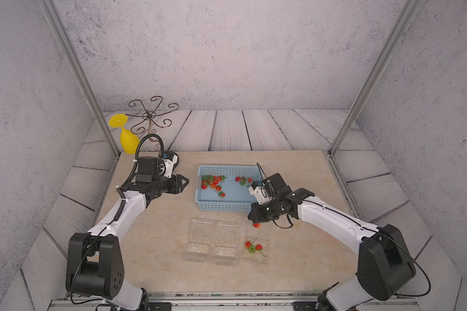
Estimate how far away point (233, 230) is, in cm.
93.9
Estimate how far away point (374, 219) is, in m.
0.96
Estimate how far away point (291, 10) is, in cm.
77.8
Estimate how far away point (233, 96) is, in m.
1.03
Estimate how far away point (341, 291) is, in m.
0.59
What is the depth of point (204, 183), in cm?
108.2
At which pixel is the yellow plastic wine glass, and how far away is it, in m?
(127, 139), 0.954 m
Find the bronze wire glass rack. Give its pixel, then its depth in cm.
(150, 116), 93.9 cm
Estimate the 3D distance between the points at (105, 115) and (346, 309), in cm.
117.4
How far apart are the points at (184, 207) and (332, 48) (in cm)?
87.3
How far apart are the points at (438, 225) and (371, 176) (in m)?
0.32
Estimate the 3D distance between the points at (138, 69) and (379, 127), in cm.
100.9
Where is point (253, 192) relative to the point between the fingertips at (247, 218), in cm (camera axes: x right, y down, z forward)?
1.3, -10.3, -4.2
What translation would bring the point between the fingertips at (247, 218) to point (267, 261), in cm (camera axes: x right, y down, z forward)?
7.0, 15.9, -1.8
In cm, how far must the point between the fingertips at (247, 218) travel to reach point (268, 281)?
23.2
